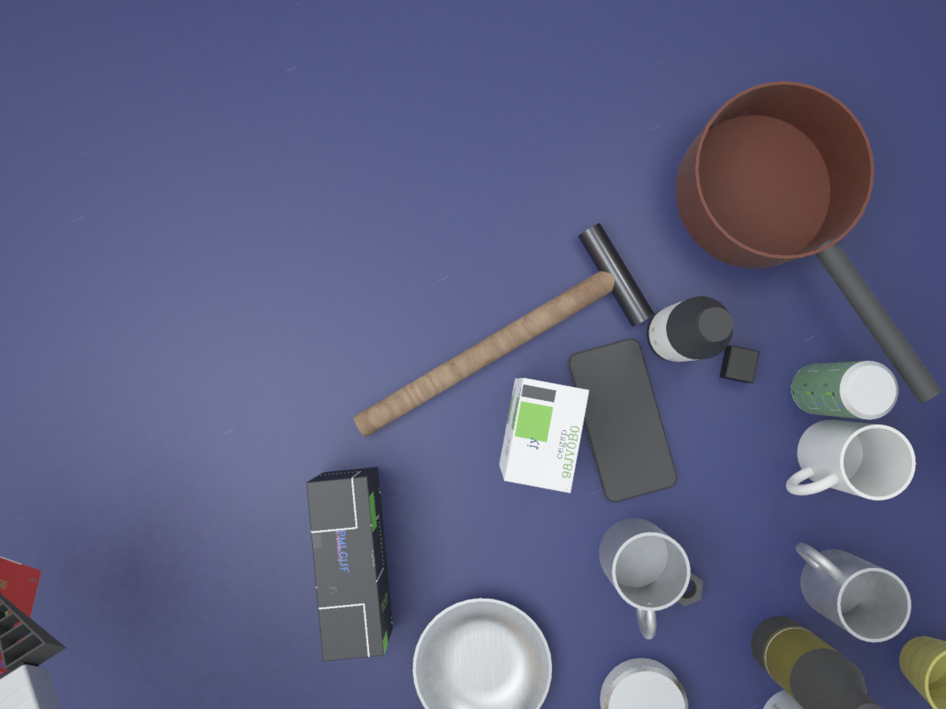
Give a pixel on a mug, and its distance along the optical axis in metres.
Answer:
[865, 460], 0.935 metres

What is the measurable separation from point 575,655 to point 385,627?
8.21 inches

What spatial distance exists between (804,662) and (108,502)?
70.2 cm

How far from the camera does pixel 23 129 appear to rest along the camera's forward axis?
957 millimetres

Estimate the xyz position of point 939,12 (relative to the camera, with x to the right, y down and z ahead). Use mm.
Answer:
(495, -364, 961)

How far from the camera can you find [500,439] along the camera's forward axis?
947mm

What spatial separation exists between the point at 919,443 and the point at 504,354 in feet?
1.46

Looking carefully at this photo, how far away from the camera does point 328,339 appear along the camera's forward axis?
950 mm

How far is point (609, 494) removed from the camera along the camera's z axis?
0.94 metres

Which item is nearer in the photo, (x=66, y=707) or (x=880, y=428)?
(x=880, y=428)

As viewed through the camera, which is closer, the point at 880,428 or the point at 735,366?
the point at 880,428

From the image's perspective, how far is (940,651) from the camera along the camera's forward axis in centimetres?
87.1

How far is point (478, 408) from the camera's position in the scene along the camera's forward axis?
0.95 m

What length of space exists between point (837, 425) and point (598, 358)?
24.3cm

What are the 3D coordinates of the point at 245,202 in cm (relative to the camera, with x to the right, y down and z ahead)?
(-24.0, -16.1, 95.5)

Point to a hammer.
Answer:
[519, 332]

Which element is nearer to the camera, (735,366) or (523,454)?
(523,454)

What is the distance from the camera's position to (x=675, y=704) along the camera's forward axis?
90.4cm

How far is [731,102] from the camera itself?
86.8 cm
